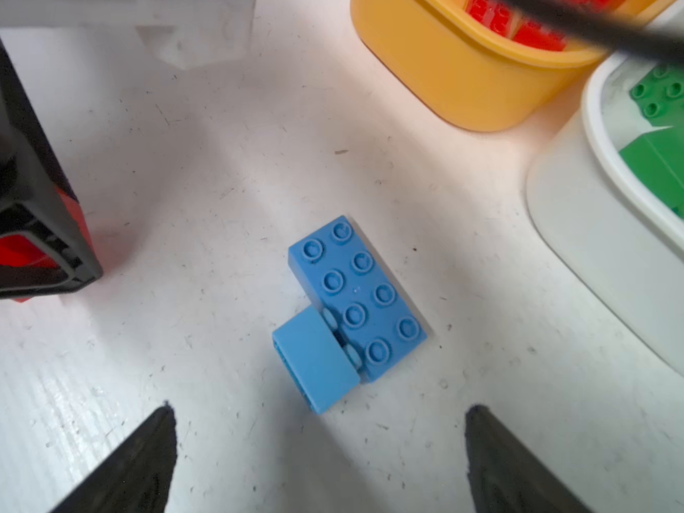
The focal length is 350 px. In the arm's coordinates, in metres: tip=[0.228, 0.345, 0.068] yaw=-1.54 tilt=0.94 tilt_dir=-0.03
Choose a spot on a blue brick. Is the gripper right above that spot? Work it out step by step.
Blue brick: at (343, 278)
Where the gripper would land: (308, 419)
Gap right in the picture ≈ 0.014 m
Gap up in the picture ≈ 0.051 m
Picture right, in the arm's axes = (cos(yaw), sin(yaw)) = (cos(-1.54), sin(-1.54)) = (0.031, -1.000)
Picture up, in the arm's axes = (-sin(yaw), cos(yaw)) = (1.000, 0.031)
Move = gap right × picture right + gap up × picture up = 0.014 × (0.031, -1.000) + 0.051 × (1.000, 0.031) = (0.051, -0.012) m
Goal = tip + move = (0.228, 0.345) + (0.051, -0.012) = (0.279, 0.333) m
Distance to move = √(0.051² + (-0.012)²) = 0.052 m
Lined up (within 0.02 m)? 0.052 ≥ 0.02, so no
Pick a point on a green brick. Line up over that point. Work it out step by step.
Green brick: at (668, 158)
Where the gripper would land: (308, 419)
Gap right in the picture ≈ 0.185 m
Gap up in the picture ≈ 0.111 m
Picture right, in the arm's axes = (cos(yaw), sin(yaw)) = (cos(-1.54), sin(-1.54)) = (0.031, -1.000)
Picture up, in the arm's axes = (-sin(yaw), cos(yaw)) = (1.000, 0.031)
Move = gap right × picture right + gap up × picture up = 0.185 × (0.031, -1.000) + 0.111 × (1.000, 0.031) = (0.117, -0.182) m
Goal = tip + move = (0.228, 0.345) + (0.117, -0.182) = (0.345, 0.163) m
Distance to move = √(0.117² + (-0.182)²) = 0.216 m
Lined up before moving (within 0.02 m)? 0.216 ≥ 0.02, so no
